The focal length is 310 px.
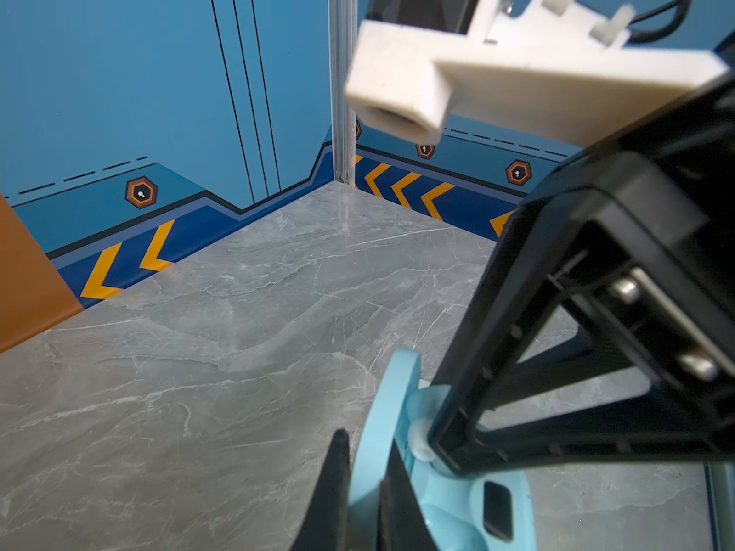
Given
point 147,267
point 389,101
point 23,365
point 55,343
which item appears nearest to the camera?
point 389,101

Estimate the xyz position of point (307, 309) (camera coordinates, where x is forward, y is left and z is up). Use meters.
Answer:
(0.455, 0.088, -0.046)

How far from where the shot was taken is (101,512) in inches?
10.67

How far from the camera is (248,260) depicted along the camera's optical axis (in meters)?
0.53

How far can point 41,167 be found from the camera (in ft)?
1.22

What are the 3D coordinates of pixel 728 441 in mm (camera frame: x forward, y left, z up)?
(68, -78, -33)

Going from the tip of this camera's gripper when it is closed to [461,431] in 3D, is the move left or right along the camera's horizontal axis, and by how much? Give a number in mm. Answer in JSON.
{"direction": "right", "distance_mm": 30}

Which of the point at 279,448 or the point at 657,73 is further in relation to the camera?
the point at 279,448

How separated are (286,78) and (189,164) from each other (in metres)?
0.25

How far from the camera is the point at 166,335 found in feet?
1.35

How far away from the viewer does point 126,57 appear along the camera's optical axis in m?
0.40

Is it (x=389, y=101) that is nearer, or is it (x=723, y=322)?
(x=723, y=322)

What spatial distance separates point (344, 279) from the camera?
505 mm

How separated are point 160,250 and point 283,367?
0.32 m

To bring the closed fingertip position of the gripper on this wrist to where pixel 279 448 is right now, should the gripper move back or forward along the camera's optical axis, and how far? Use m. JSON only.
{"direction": "forward", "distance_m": 0.219}

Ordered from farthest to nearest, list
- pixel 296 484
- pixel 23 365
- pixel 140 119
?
pixel 140 119, pixel 23 365, pixel 296 484

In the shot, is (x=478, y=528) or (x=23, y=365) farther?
(x=23, y=365)

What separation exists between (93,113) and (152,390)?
0.34 metres

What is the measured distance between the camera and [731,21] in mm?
372

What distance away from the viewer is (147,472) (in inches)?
11.58

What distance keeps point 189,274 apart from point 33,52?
294mm

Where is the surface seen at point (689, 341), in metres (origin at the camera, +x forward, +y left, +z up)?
(0.065, -0.067, -0.013)

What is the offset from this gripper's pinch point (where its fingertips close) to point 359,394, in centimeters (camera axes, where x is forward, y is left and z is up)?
(26.4, 0.9, -8.0)

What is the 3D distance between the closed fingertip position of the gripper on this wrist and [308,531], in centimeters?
3.8

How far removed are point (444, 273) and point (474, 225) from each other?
21.4 centimetres

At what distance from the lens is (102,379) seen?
0.36 m

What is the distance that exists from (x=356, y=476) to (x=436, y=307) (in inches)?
16.00
